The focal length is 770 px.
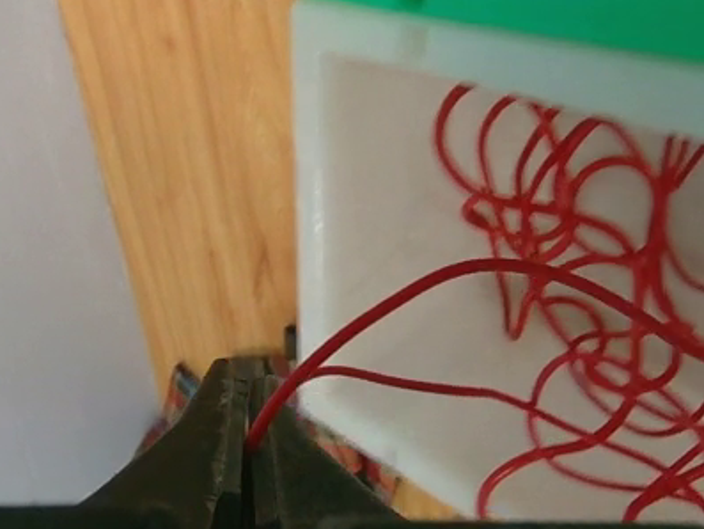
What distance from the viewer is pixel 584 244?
0.735 feet

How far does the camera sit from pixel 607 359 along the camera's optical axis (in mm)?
223

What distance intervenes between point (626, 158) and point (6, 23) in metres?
0.315

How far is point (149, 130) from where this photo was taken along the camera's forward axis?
0.378m

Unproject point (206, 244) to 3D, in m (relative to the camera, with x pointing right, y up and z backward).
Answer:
(-0.074, 0.010, -0.381)

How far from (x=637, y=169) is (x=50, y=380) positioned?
349 millimetres

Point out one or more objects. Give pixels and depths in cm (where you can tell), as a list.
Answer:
- white bin (357, 173): 19.3 cm
- red cable (412, 288)

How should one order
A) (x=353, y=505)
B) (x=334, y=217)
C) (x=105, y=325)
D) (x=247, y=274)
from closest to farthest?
(x=353, y=505)
(x=334, y=217)
(x=247, y=274)
(x=105, y=325)

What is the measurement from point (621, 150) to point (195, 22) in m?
0.190

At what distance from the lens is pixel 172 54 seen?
0.342 metres

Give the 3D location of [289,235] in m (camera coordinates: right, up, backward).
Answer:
(-0.028, 0.013, -0.333)

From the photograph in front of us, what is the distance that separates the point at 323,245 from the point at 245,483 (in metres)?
0.115

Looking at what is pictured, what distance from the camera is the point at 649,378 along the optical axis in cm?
21.5

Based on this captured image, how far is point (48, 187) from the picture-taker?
0.412 metres

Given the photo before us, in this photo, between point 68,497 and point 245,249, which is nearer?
point 245,249

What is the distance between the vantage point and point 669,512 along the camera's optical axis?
0.615ft

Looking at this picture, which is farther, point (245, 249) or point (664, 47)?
point (245, 249)

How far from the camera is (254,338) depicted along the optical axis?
0.384 meters
